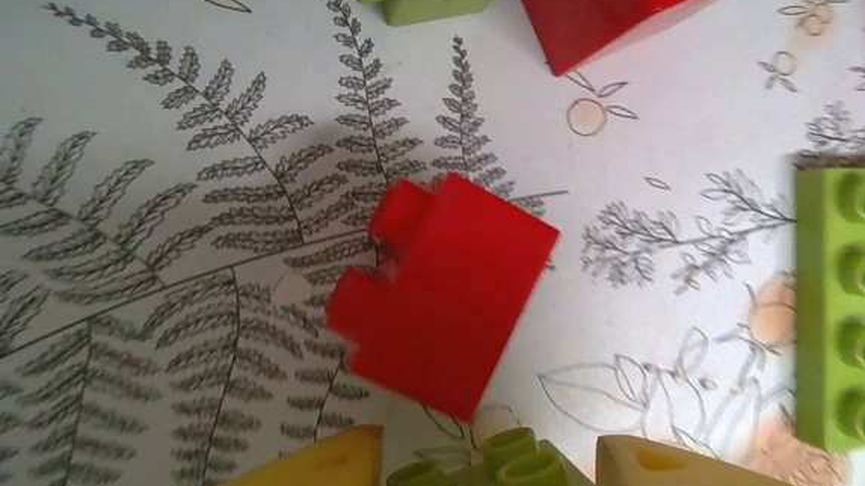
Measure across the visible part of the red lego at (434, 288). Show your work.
Physical size ≈ 3.1 cm
Edge pixels: (386, 389), (483, 189)
Size in pixels = √((483 - 386)² + (389 - 189)²) = 222 px
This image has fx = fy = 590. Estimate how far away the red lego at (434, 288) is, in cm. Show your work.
Depth = focal length · physical size / size in pixels = 590 · 3.1 / 222 = 8.2 cm
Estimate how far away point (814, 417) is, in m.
0.13
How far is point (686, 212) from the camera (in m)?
0.13
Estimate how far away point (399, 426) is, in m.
0.11
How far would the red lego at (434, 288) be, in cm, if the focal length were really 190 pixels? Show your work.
Depth = focal length · physical size / size in pixels = 190 · 3.1 / 222 = 2.7 cm
